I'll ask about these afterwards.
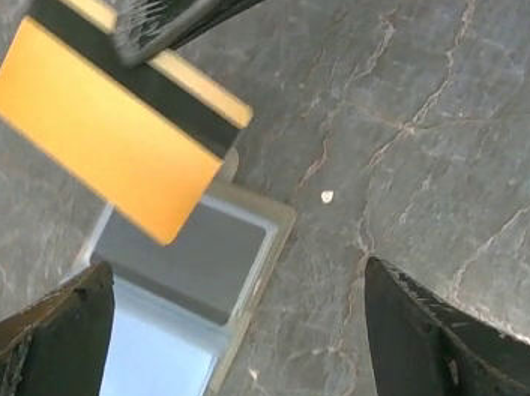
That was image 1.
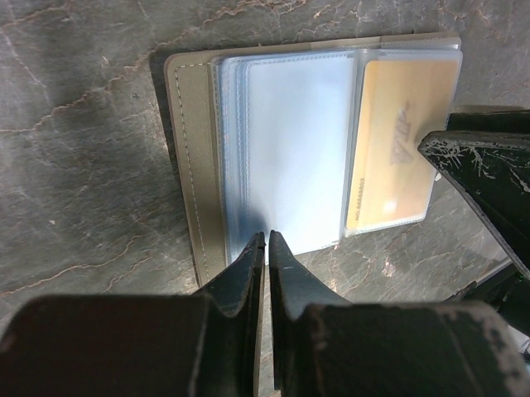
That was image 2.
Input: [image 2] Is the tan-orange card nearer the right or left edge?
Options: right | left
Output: right
